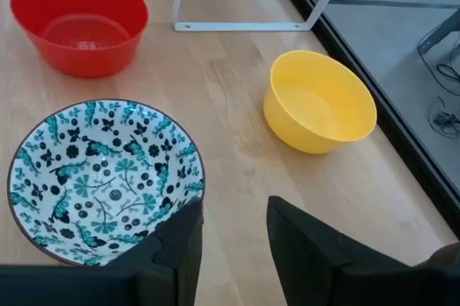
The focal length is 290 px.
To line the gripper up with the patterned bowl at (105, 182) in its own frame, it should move 3.5 inches to the left and 1.6 inches down.
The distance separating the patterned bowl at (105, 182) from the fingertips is 5.7 inches.
